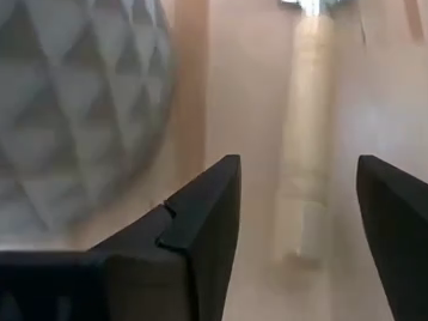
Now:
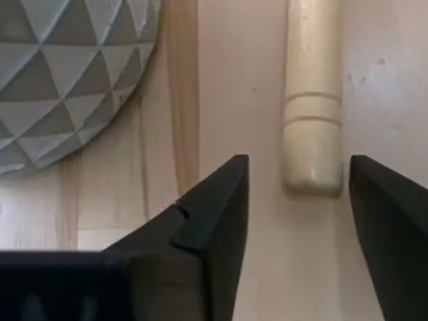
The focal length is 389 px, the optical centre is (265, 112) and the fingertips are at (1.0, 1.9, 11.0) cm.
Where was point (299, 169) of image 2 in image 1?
[287, 242]
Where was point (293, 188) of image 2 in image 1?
[284, 261]
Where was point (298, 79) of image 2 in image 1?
[292, 151]
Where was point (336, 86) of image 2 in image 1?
[326, 162]
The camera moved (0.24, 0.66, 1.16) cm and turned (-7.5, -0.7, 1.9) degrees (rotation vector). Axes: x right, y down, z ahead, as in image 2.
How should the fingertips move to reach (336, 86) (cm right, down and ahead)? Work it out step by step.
Match in image 1: (326, 162)
Lens distortion: small
Corrected for the turn = (326, 162) rotated by (7.5, 0.7, -1.9) degrees = (331, 109)
Parallax in y = 109 - 86 = 23 px
Pixels from centre = 109 - 112 = -3 px
Depth = (focal length · move down - pixels from centre · move ahead) / parallax = (389 · 0.66 - (-3) · 1.16) / 23 = (256.74 - (-3.48)) / 23 = 260.22 / 23 = 11.3 cm
Right of the camera = (x - centre x) · depth / focal length = (336 - 265) · 11.3 / 389 = 2.1 cm
Down from the camera = (y - centre y) · depth / focal length = (86 - 112) · 11.3 / 389 = -0.8 cm
Offset = (right, down, depth) - fingertips = (2.1, -0.8, 11.3) - (1.0, 1.9, 11.0) = (1.1, -2.7, 0.3) cm
Between the fingers? no
